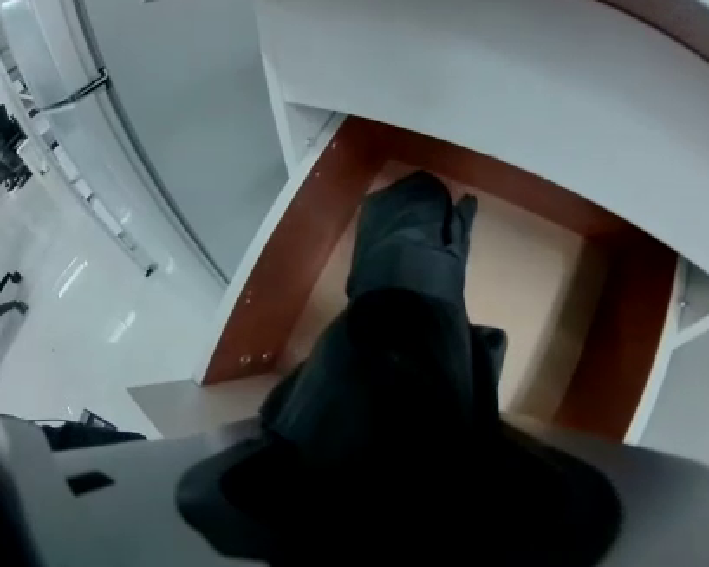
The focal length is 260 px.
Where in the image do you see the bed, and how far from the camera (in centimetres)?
I don't see a bed.
